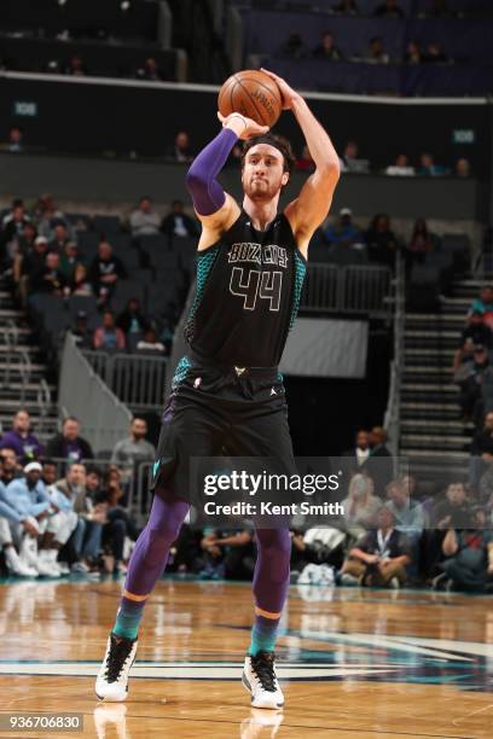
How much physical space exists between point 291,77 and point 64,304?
870 centimetres

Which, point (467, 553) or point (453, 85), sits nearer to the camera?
point (467, 553)

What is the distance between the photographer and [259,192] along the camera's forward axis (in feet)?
20.4

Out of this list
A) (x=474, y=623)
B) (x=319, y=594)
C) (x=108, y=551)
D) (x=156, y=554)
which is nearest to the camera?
(x=156, y=554)

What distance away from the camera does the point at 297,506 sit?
6.13 metres

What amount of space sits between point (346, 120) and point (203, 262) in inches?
923

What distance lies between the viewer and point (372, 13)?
30.6m

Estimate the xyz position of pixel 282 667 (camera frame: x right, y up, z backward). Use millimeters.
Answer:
(184, -1541, -7273)

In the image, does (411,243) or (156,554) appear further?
(411,243)

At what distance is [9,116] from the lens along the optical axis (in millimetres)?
28594

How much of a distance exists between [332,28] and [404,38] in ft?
5.09

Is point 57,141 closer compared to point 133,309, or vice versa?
point 133,309

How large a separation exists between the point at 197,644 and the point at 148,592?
7.53ft

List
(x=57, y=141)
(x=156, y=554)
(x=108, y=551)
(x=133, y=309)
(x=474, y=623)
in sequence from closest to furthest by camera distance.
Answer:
1. (x=156, y=554)
2. (x=474, y=623)
3. (x=108, y=551)
4. (x=133, y=309)
5. (x=57, y=141)

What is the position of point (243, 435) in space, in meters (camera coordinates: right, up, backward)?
(-0.01, -0.28, -6.05)

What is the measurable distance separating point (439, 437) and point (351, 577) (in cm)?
587

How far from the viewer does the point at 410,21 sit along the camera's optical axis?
30.4 m

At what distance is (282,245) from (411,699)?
205cm

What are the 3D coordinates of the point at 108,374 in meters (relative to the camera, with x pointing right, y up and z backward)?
(-2.09, -0.08, -21.23)

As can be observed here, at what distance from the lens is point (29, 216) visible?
26797mm

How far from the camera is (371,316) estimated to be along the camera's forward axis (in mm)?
24125

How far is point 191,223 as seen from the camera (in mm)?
26703

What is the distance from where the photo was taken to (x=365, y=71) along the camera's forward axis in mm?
29719
